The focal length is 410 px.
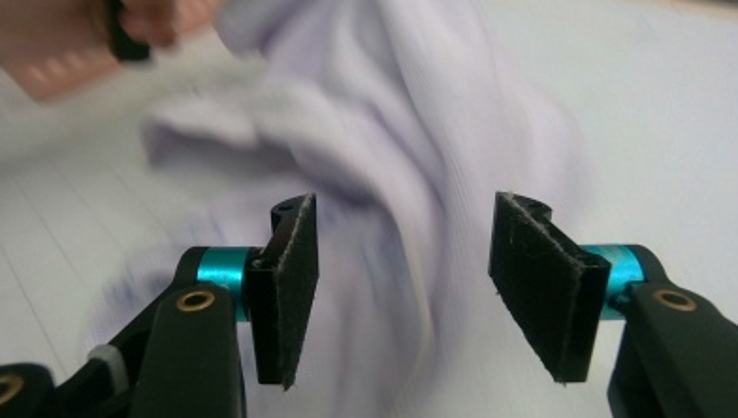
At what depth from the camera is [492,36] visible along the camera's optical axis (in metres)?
0.329

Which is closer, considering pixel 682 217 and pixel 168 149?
pixel 682 217

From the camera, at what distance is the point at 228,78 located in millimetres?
325

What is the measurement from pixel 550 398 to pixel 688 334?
0.362 ft

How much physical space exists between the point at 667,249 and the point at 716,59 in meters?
0.183

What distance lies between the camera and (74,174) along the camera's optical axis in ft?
0.866

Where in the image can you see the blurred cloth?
[379, 106]

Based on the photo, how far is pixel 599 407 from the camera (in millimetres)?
149

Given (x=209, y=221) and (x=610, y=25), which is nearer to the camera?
(x=209, y=221)

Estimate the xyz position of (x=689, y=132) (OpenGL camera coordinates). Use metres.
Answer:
(0.185, 0.044, -0.237)

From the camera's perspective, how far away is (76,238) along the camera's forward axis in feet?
0.744

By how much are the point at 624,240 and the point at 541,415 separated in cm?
9.5

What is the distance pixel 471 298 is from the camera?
18.1 centimetres

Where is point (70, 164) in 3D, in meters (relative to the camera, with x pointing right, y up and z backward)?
(-0.201, 0.030, -0.271)

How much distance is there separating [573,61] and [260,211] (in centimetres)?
24.4

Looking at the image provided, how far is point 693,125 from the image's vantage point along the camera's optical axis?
0.241 metres

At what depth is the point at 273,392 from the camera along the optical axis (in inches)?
6.38

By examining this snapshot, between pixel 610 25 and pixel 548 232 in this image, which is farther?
pixel 610 25
